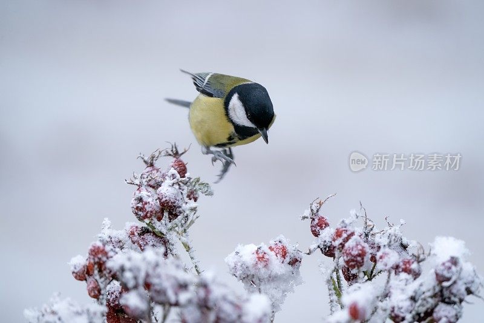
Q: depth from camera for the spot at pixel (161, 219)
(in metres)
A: 0.290 metres.
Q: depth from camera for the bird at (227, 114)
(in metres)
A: 0.467 metres.
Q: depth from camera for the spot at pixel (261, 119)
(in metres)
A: 0.425 metres.
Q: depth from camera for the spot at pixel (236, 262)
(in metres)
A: 0.291 metres.
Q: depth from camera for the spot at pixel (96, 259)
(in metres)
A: 0.270 metres.
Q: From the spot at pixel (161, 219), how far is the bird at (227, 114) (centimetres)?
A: 18.6 centimetres.
